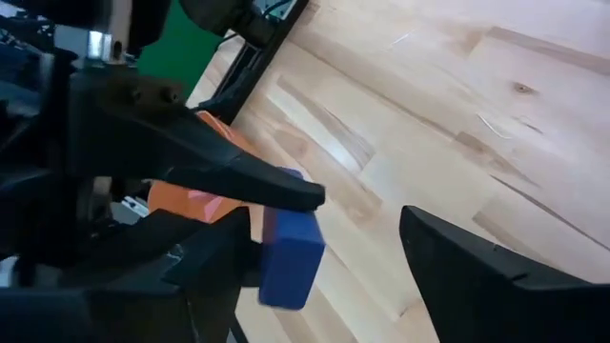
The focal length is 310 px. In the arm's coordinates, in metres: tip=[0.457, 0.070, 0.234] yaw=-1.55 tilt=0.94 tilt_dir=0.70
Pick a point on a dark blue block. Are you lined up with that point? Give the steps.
Dark blue block: pixel (289, 252)
Going straight down, the gripper lands at: (333, 222)
Gap right in the image: about -0.001 m
Gap up in the image: about -0.012 m
Image right, in the arm's axes = (cos(yaw), sin(yaw)) = (cos(-1.55), sin(-1.55)) = (0.021, -1.000)
Image up, in the arm's axes = (-sin(yaw), cos(yaw)) = (1.000, 0.021)
Move = gap right * image right + gap up * image up = -0.001 * (0.021, -1.000) + (-0.012) * (1.000, 0.021) = (-0.012, 0.001) m
New position = tip + move = (0.457, 0.070) + (-0.012, 0.001) = (0.445, 0.071) m
Length of the move = sqrt((-0.012)^2 + 0.001^2) = 0.012 m
Lined up (within 0.02 m)? 0.012 < 0.02, so yes
